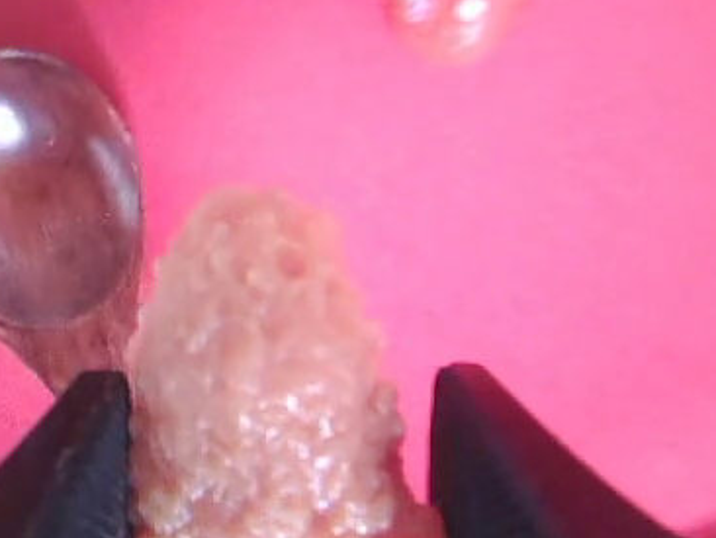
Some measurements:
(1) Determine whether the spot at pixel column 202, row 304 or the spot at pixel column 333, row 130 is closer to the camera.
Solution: The spot at pixel column 202, row 304 is nearer the lens.
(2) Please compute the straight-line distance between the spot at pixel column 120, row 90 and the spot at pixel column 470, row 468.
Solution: roughly 10.1 centimeters
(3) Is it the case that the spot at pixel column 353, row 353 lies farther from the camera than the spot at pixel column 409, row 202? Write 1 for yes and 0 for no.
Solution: 0
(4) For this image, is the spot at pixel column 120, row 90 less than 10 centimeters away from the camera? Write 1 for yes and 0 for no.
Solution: 0
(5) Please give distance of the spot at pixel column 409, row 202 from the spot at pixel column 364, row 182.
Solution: They're about 0.9 centimeters apart.
